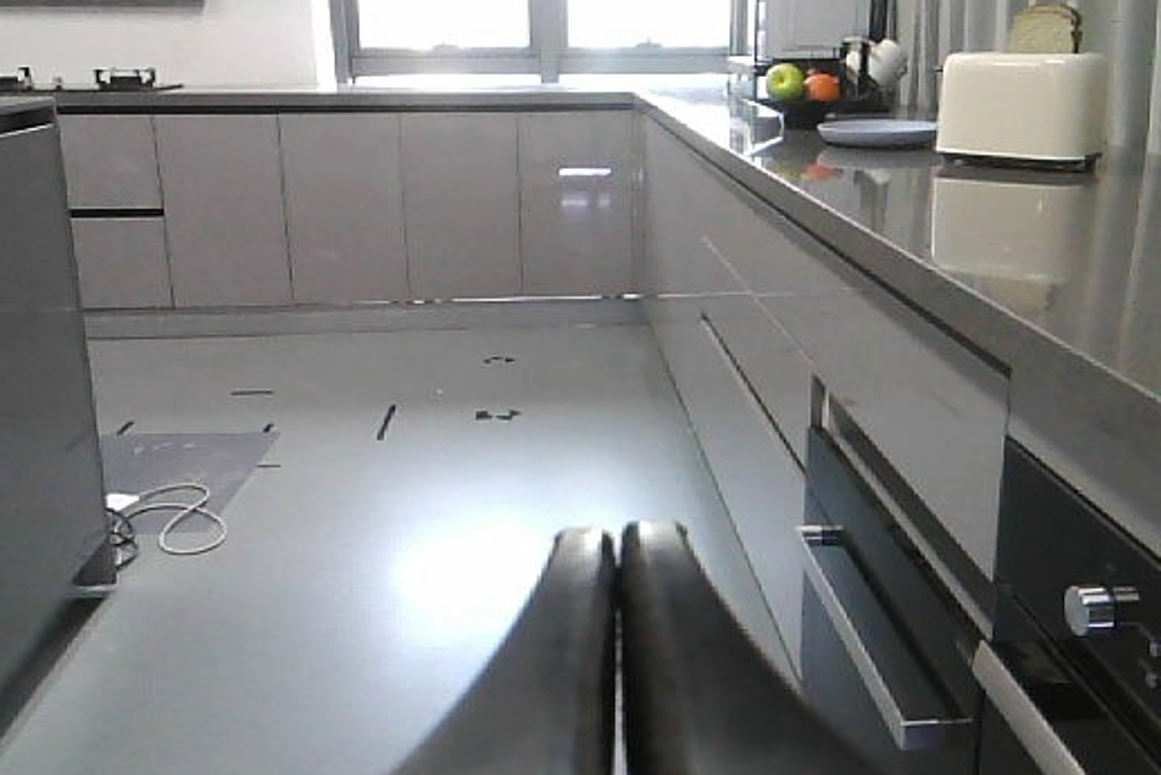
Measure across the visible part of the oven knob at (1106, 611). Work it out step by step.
True span ≈ 4.1 cm
Edges: (1065, 611), (1132, 611)
Apparent span = 1132 - 1065 = 67 px
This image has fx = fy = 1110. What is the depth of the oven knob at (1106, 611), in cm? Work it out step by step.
Depth = focal length × true span / apparent span = 1110 × 4.1 / 67 = 67.9 cm
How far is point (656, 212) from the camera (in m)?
3.35
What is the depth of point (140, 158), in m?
3.81
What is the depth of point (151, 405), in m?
3.24
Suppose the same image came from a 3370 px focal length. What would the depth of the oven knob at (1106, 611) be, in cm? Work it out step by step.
Depth = focal length × true span / apparent span = 3370 × 4.1 / 67 = 206.2 cm
